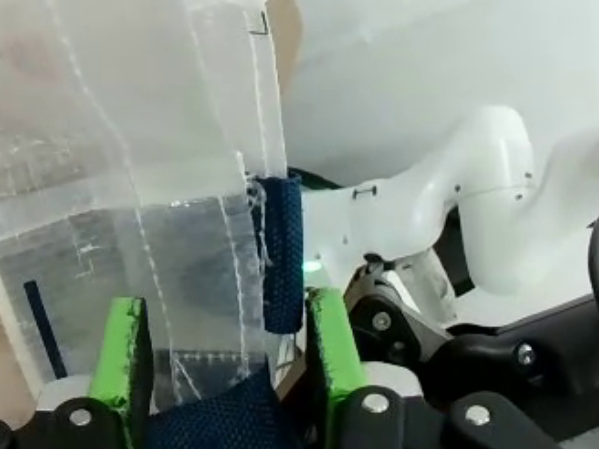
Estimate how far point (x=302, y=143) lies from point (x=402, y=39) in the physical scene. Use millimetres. Straight line: 474 millimetres.
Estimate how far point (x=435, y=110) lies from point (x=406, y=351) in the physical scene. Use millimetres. Straight line: 1663 millimetres.
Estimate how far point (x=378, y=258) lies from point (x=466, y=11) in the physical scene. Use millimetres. Straight line: 915 millimetres.
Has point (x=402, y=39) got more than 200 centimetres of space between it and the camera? Nope
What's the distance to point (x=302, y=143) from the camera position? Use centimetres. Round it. About 195 centimetres.
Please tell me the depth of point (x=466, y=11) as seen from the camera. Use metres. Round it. Around 1.54 metres.
